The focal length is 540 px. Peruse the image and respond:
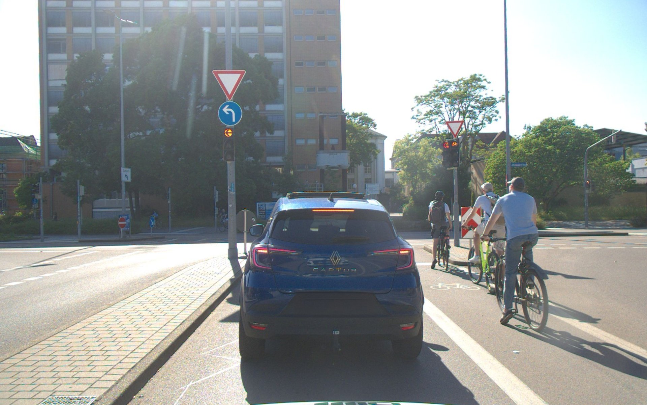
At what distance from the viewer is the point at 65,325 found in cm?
694

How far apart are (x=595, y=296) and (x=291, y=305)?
20.8ft

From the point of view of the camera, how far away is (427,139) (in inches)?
2903

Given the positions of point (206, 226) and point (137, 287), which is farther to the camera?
point (206, 226)

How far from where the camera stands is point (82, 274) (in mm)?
12353

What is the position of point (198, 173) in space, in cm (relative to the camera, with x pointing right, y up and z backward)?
(-1211, 227, -5058)

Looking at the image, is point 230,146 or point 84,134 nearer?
point 84,134

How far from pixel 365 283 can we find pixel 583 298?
556 cm

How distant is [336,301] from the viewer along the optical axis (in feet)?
15.7

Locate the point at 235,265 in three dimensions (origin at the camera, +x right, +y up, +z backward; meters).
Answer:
(-2.05, -1.39, -11.93)

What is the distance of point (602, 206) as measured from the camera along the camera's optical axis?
4626 cm

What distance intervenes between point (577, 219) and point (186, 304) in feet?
139

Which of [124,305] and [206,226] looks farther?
[206,226]

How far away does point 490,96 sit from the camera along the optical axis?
6955cm

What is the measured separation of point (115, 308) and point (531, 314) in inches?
216

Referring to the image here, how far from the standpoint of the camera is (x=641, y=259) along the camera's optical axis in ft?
46.0

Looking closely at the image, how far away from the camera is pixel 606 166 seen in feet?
156

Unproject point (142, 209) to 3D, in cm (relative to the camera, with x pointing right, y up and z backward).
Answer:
(-2209, -113, -6443)

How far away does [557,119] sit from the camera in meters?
45.4

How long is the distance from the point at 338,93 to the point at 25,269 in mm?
68329

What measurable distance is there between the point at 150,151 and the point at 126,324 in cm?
4474

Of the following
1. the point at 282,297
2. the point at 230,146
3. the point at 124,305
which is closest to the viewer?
the point at 282,297

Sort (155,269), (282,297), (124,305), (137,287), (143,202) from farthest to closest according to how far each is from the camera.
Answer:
1. (143,202)
2. (155,269)
3. (137,287)
4. (124,305)
5. (282,297)
